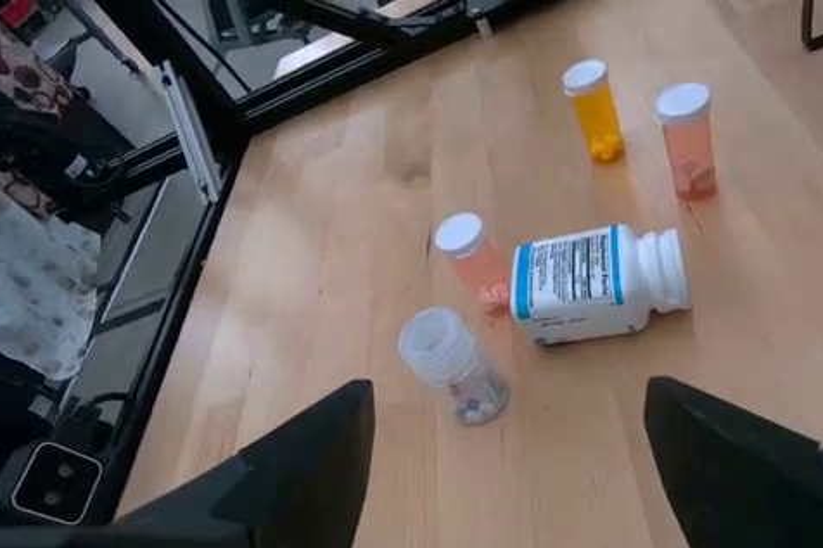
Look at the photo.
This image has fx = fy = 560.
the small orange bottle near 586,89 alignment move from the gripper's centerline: 5.9cm to the right and 6.2cm up
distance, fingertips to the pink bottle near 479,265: 19.1cm
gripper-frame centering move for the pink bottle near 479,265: 0.4cm to the left and 2.6cm down
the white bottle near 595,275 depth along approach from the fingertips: 15.8cm
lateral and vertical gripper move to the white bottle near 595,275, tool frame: 5.0cm to the right and 2.2cm down
